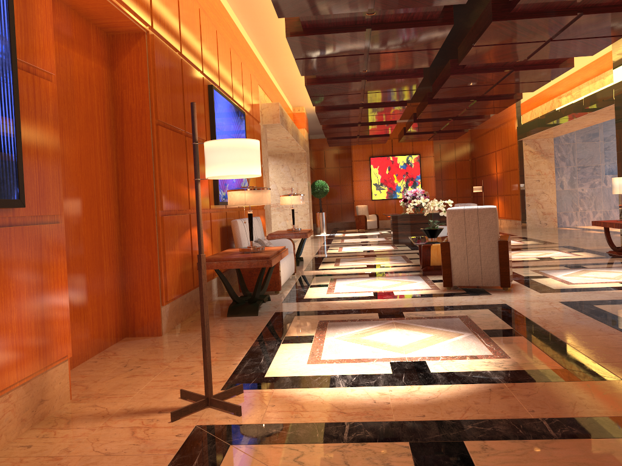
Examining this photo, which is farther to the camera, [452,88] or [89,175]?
[452,88]

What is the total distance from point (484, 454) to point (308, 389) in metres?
1.15

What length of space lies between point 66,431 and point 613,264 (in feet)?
24.4

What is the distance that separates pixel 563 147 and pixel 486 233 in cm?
1217

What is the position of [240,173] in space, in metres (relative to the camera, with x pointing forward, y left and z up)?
(2.79, 0.37, 0.20)

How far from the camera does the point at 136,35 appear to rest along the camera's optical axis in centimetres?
464

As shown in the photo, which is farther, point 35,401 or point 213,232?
point 213,232

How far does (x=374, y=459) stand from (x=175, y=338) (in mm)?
2701

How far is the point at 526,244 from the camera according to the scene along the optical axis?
11.5m

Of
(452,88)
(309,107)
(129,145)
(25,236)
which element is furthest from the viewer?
(309,107)

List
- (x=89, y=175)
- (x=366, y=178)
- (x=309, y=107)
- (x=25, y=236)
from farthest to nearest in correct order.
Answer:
(x=366, y=178) > (x=309, y=107) > (x=89, y=175) > (x=25, y=236)

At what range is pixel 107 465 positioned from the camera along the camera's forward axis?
231 centimetres

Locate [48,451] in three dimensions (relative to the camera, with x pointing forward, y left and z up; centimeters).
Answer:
(247, 121, -110)

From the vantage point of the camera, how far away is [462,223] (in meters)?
6.06

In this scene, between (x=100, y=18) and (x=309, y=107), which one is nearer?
(x=100, y=18)

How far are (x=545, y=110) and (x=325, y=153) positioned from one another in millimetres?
10876

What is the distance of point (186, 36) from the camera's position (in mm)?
5685

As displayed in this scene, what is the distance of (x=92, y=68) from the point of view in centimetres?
434

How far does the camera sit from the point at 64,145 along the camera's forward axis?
3843 mm

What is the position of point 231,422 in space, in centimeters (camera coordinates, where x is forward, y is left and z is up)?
(271, 40, -106)

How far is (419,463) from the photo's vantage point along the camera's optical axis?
2179 mm

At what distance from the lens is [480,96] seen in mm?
12380

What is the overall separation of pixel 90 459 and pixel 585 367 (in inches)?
110
